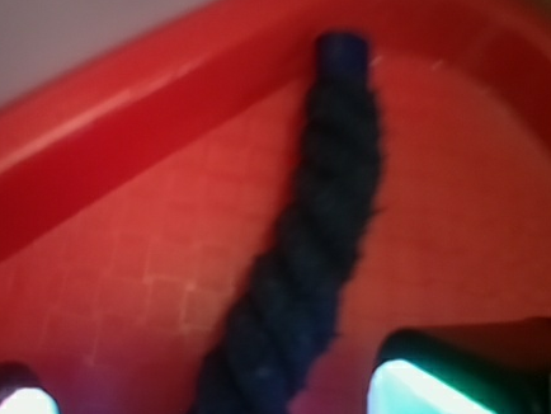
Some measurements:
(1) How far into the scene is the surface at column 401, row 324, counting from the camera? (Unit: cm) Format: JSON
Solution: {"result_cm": 8.8}
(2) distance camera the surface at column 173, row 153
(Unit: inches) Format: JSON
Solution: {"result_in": 3.4}
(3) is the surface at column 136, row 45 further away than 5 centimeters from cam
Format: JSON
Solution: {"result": true}
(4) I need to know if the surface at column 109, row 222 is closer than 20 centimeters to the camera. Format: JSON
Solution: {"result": true}
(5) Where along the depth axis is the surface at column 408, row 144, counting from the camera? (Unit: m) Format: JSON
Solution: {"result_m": 0.103}
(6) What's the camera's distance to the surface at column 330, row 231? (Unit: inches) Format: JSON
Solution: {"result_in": 3.0}
